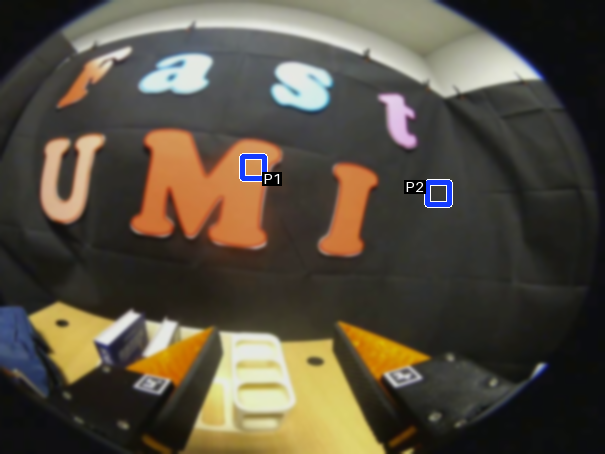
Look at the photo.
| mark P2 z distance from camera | 695 mm. |
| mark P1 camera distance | 488 mm. |
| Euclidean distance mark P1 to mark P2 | 651 mm. |
